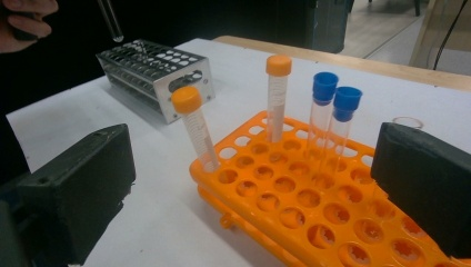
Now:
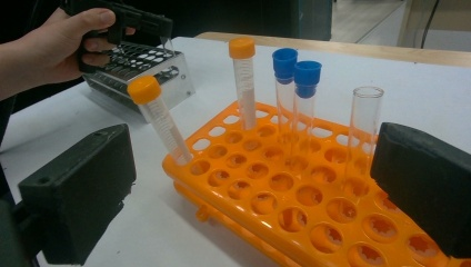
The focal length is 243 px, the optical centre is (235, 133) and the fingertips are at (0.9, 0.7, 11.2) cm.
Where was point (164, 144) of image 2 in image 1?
[196, 151]
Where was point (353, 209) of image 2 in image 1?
[376, 230]
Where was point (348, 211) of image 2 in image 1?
[370, 231]
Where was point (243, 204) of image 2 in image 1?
[271, 216]
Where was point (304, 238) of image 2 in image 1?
[332, 256]
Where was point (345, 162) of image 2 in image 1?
[372, 184]
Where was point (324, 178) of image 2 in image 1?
[346, 196]
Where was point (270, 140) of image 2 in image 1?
[296, 155]
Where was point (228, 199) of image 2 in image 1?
[255, 210]
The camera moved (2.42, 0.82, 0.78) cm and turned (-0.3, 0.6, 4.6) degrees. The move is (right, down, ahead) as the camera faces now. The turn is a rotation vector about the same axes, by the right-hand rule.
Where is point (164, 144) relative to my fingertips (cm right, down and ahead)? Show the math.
Match in image 1: (196, 151)
Lens distortion: small
Corrected for the turn = (196, 151) rotated by (0.3, -0.6, -4.6) degrees = (195, 153)
Parallax in x = 195 − 164 = 31 px
Pixels from centre = 195 − 235 = -40 px
Depth = (focal length × move right − pixels from centre × move ahead) / parallax = (243 × 2.42 − (-40) × 0.78) / 31 = (588.06 − (-31.2)) / 31 = 619.26 / 31 = 20.0 cm
Right of the camera = (x − centre x) × depth / focal length = (164 − 235) × 20.0 / 243 = -5.8 cm
Down from the camera = (y − centre y) × depth / focal length = (144 − 133) × 20.0 / 243 = 0.9 cm
Offset = (right, down, depth) − fingertips = (-5.8, 0.9, 20.0) − (0.9, 0.7, 11.2) = (-6.7, 0.2, 8.8) cm
Between the fingers? no
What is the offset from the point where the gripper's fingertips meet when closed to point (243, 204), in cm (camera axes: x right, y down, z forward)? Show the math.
Match in image 1: (271, 216)
Lens distortion: small
Corrected for the turn = (271, 216) rotated by (0.3, -0.6, -4.6) degrees = (275, 211)
Parallax in x = 275 − 243 = 32 px
Pixels from centre = 275 − 235 = 40 px
Depth = (focal length × move right − pixels from centre × move ahead) / parallax = (243 × 2.42 − 40 × 0.78) / 32 = (588.06 − 31.2) / 32 = 556.86 / 32 = 17.4 cm
Right of the camera = (x − centre x) × depth / focal length = (243 − 235) × 17.4 / 243 = 0.6 cm
Down from the camera = (y − centre y) × depth / focal length = (204 − 133) × 17.4 / 243 = 5.1 cm
Offset = (right, down, depth) − fingertips = (0.6, 5.1, 17.4) − (0.9, 0.7, 11.2) = (-0.3, 4.4, 6.2) cm
Between the fingers? no
